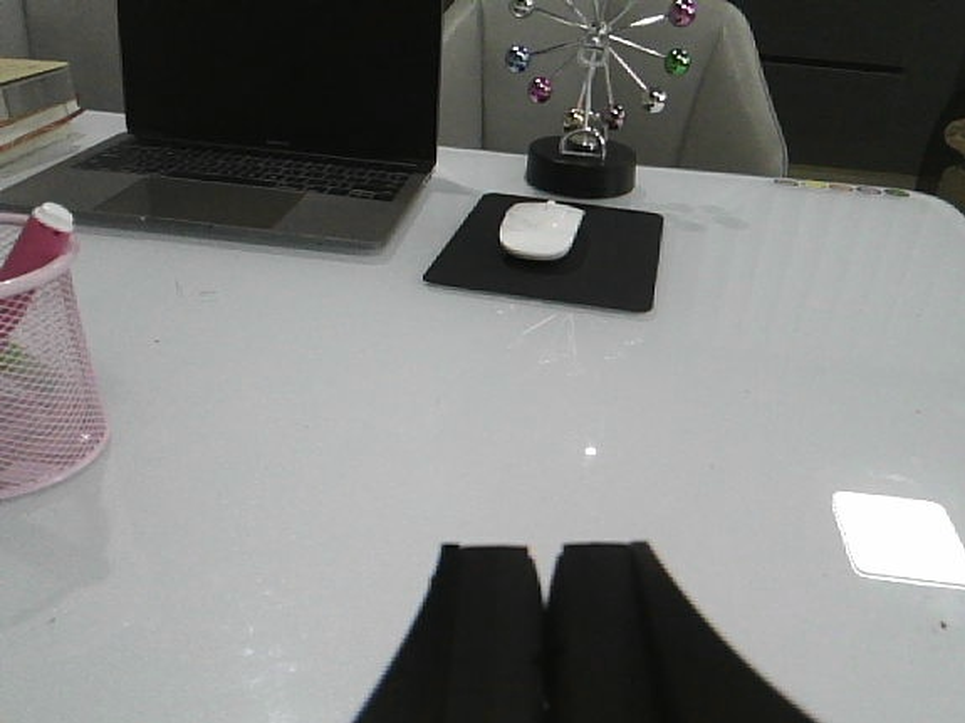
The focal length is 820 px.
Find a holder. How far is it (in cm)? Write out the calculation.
Position in the image: (37, 378)
Edge pixels: (54, 260), (54, 482)
Size in pixels = 482 − 260 = 222 px
True size ≈ 10.0 cm
Depth = focal length × true size / size in pixels = 820 × 10.0 / 222 = 36.9 cm
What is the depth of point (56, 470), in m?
0.370
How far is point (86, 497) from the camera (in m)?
0.366
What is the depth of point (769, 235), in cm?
71.5
